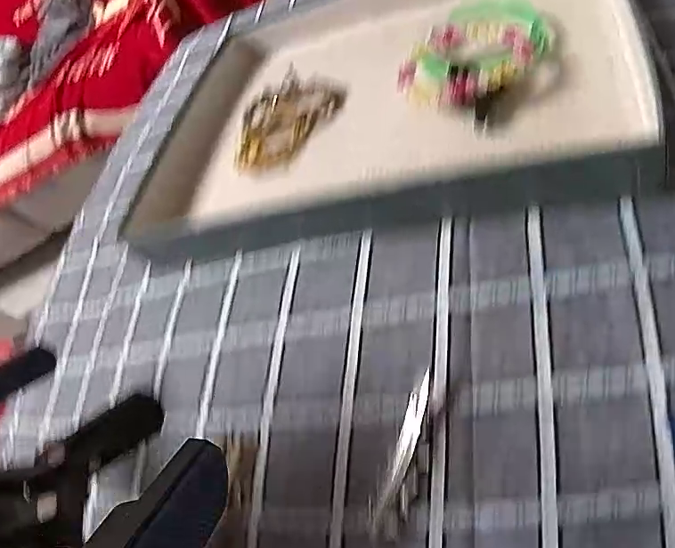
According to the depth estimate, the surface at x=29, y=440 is 0.322 m from the camera.
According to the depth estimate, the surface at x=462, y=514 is 0.169 m from the camera.
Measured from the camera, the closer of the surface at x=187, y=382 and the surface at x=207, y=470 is the surface at x=207, y=470.
